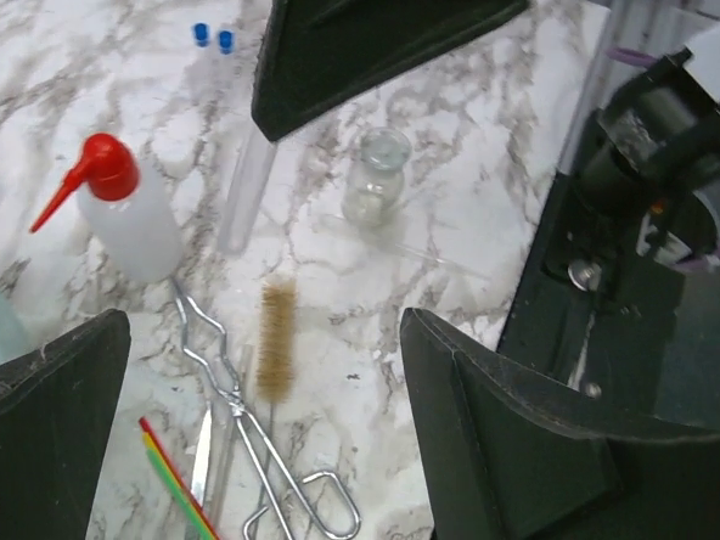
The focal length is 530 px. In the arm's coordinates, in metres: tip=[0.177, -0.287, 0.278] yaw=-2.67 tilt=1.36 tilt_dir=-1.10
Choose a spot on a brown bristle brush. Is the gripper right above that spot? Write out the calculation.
Brown bristle brush: pixel (275, 375)
Going straight down, the gripper lands at: (270, 449)
Error right in the picture ≈ 0.003 m
Error up in the picture ≈ 0.055 m
Picture right, in the arm's axes = (cos(yaw), sin(yaw)) = (cos(-2.67), sin(-2.67)) = (-0.891, -0.454)
Picture up, in the arm's axes = (-sin(yaw), cos(yaw)) = (0.454, -0.891)
Move = error right · picture right + error up · picture up = 0.003 · (-0.891, -0.454) + 0.055 · (0.454, -0.891) = (0.022, -0.050) m
Goal = tip + move = (0.177, -0.287) + (0.022, -0.050) = (0.199, -0.337) m
Length of the move = √(0.022² + (-0.050)²) = 0.055 m
Lined up (within 0.02 m)? 0.055 ≥ 0.02, so no
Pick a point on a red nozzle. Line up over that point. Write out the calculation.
Red nozzle: pixel (103, 169)
Going straight down, the gripper lands at: (270, 449)
Error right in the picture ≈ -0.102 m
Error up in the picture ≈ 0.139 m
Picture right, in the arm's axes = (cos(yaw), sin(yaw)) = (cos(-2.67), sin(-2.67)) = (-0.891, -0.454)
Picture up, in the arm's axes = (-sin(yaw), cos(yaw)) = (0.454, -0.891)
Move = error right · picture right + error up · picture up = -0.102 · (-0.891, -0.454) + 0.139 · (0.454, -0.891) = (0.154, -0.078) m
Goal = tip + move = (0.177, -0.287) + (0.154, -0.078) = (0.331, -0.365) m
Length of the move = √(0.154² + (-0.078)²) = 0.173 m
Already lined up (within 0.02 m)? 0.173 ≥ 0.02, so no
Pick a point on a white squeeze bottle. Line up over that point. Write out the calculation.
White squeeze bottle: pixel (122, 198)
Going straight down, the gripper lands at: (270, 449)
Error right in the picture ≈ -0.097 m
Error up in the picture ≈ 0.138 m
Picture right, in the arm's axes = (cos(yaw), sin(yaw)) = (cos(-2.67), sin(-2.67)) = (-0.891, -0.454)
Picture up, in the arm's axes = (-sin(yaw), cos(yaw)) = (0.454, -0.891)
Move = error right · picture right + error up · picture up = -0.097 · (-0.891, -0.454) + 0.138 · (0.454, -0.891) = (0.149, -0.079) m
Goal = tip + move = (0.177, -0.287) + (0.149, -0.079) = (0.326, -0.366) m
Length of the move = √(0.149² + (-0.079)²) = 0.169 m
Already lined up (within 0.02 m)? 0.169 ≥ 0.02, so no
